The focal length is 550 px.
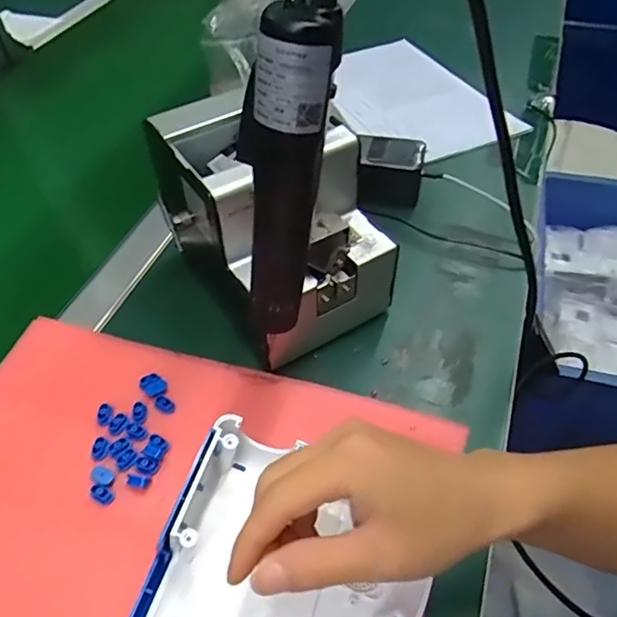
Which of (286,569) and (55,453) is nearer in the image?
(286,569)

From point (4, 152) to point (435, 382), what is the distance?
0.947 metres

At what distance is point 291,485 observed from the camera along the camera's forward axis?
0.796 feet

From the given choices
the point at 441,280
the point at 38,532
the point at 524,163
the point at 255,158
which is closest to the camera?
the point at 255,158

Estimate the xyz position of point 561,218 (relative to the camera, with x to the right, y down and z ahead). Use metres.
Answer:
(0.436, -0.155, 0.950)

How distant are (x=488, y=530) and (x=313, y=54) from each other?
0.221 metres

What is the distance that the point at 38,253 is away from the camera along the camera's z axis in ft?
3.903

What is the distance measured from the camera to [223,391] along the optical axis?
0.424 metres

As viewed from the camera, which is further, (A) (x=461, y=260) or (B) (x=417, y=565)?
(A) (x=461, y=260)

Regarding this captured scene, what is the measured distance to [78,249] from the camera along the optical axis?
3.876 feet

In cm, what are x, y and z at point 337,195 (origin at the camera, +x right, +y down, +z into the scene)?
(2.4, -9.4, 45.6)

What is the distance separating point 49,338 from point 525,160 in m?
0.549

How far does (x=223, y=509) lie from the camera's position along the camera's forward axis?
0.334 meters

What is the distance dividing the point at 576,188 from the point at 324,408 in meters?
0.730

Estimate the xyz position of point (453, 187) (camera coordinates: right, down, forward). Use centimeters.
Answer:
(15.0, -12.6, 57.2)

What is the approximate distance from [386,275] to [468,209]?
0.178m

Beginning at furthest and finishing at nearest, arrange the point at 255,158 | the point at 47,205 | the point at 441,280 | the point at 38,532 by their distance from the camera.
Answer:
the point at 47,205
the point at 441,280
the point at 38,532
the point at 255,158

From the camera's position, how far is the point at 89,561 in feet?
1.147

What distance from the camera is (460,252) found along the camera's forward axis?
1.758ft

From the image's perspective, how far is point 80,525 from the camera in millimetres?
362

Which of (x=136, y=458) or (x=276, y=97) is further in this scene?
(x=136, y=458)

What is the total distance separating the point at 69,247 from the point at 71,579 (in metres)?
0.955

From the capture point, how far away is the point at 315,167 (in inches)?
11.57
